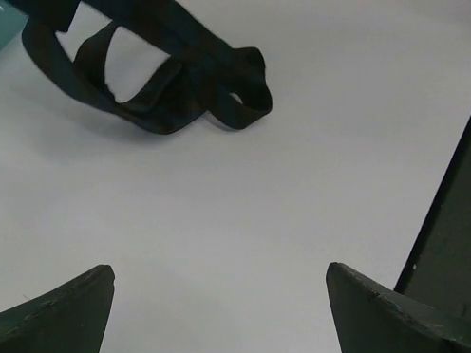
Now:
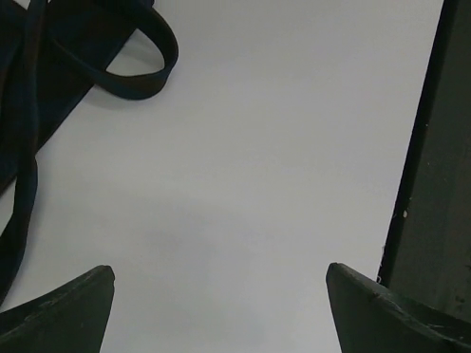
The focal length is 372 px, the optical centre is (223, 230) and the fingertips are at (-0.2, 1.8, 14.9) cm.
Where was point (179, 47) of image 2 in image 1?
[273, 104]
